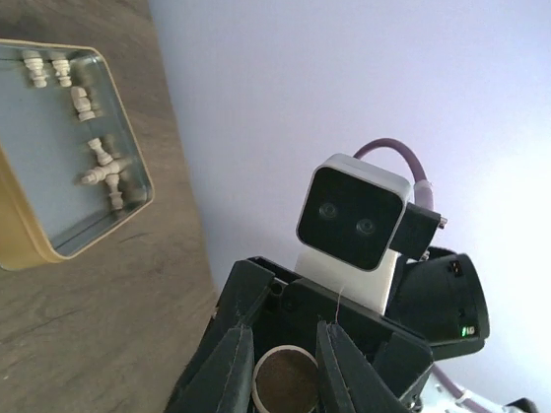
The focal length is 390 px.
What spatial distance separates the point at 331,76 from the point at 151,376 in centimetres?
55.9

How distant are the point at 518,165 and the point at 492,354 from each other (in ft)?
1.132

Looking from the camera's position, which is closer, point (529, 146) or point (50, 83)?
point (50, 83)

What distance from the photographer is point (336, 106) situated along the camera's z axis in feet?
2.295

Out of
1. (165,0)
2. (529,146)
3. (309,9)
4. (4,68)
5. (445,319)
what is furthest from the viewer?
(165,0)

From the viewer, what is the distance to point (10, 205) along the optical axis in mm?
297

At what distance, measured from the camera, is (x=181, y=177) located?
68.2 cm

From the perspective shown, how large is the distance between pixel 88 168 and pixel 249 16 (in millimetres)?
440

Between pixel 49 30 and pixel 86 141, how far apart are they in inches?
5.14

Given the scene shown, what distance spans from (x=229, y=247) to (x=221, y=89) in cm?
30.7

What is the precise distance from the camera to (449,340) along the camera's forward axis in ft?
0.785

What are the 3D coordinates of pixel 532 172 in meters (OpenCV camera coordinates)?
(0.439, -0.057, 0.644)

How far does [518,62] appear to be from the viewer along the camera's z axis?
0.630 metres

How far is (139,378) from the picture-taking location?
0.465 metres

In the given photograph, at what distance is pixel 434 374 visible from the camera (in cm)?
33.6

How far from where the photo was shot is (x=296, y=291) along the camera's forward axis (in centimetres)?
17.5

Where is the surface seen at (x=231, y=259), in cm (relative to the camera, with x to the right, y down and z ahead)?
(-8.8, 10.5, 76.9)

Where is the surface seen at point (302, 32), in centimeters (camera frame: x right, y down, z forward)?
(4.8, -31.7, 69.9)

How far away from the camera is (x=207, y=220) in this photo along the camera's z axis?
2.520 ft

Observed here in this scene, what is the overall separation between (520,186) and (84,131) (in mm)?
678

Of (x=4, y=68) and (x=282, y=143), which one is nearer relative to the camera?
(x=4, y=68)

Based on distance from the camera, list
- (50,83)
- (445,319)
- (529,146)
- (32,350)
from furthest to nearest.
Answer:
(529,146), (50,83), (32,350), (445,319)

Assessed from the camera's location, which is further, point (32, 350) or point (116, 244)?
point (116, 244)
